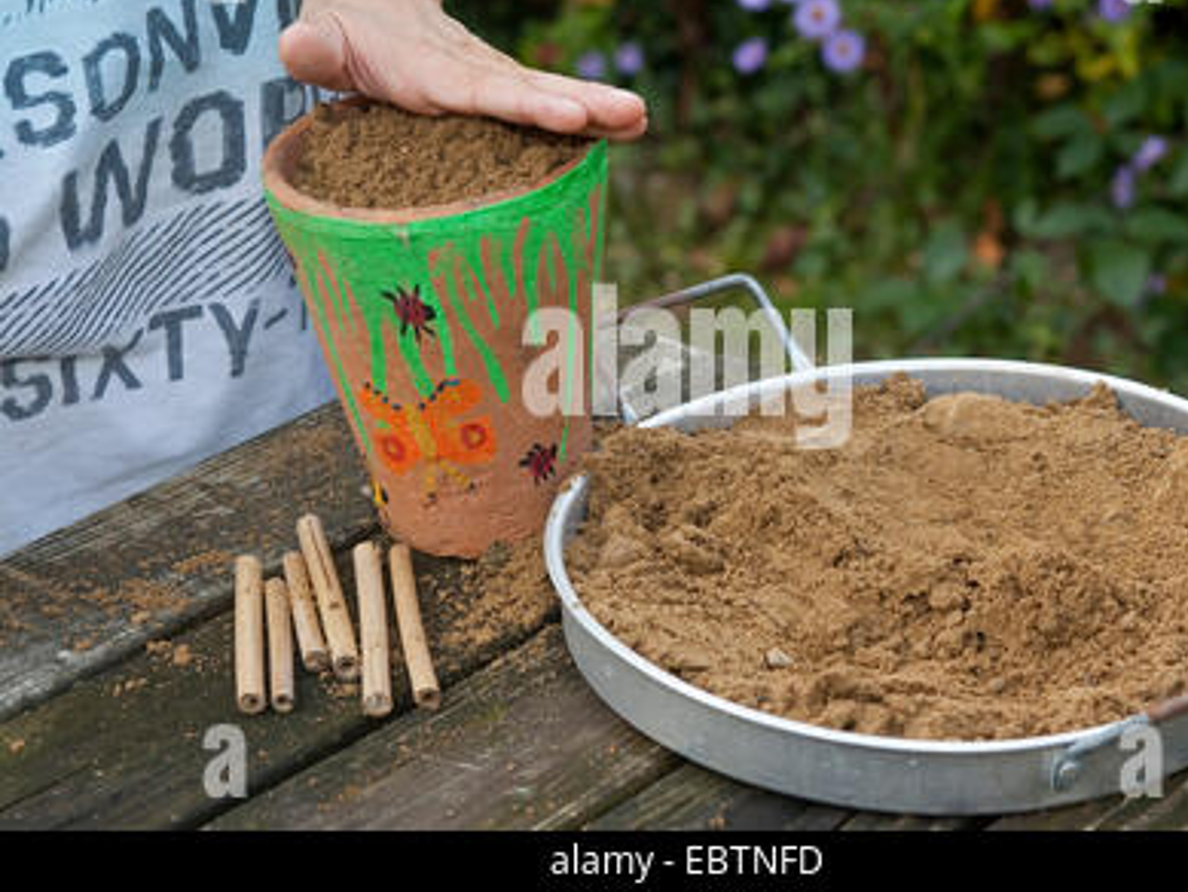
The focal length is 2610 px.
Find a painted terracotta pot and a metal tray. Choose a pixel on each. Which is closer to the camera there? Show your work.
Painted terracotta pot: pixel (453, 343), depth ~ 129.2 cm
Metal tray: pixel (893, 756), depth ~ 113.4 cm
Compare the depths: 113.4 < 129.2
Closer: metal tray
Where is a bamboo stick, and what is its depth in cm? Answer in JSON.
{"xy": [374, 630], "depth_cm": 128.7}
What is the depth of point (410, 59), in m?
1.334
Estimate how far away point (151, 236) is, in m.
1.551
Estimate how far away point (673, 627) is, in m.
1.218
